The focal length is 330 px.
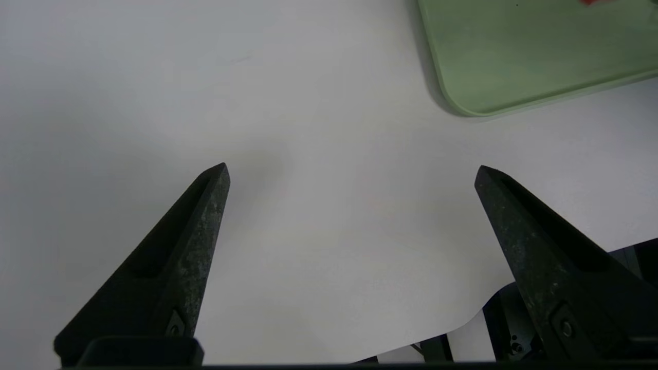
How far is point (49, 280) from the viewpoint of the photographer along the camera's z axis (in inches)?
9.88

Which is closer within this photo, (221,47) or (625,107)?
(221,47)

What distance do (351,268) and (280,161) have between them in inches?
4.07

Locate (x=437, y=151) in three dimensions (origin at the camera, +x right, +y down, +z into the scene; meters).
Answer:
(0.090, -0.029, 0.274)

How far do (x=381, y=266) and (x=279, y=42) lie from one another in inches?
7.85

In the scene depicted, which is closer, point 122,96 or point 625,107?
point 122,96

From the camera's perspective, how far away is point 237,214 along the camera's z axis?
0.262m

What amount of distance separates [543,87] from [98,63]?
1.193 feet

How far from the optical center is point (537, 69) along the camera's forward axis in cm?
27.9

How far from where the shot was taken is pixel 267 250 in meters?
0.263

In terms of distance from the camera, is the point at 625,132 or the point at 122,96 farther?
the point at 625,132

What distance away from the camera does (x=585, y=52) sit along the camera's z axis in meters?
0.283

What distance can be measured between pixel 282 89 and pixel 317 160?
0.208 ft

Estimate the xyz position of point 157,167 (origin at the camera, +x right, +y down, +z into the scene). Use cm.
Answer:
(-13.4, -1.5, 25.8)

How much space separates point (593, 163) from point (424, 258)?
0.557ft

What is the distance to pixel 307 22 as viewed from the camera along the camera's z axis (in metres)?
0.269

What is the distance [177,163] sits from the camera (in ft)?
0.851

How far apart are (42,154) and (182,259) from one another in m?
0.255

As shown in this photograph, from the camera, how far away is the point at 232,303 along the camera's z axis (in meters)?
0.261

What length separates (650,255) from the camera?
0.285 meters

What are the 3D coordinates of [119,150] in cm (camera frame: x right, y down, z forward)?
(-16.3, -2.8, 25.6)
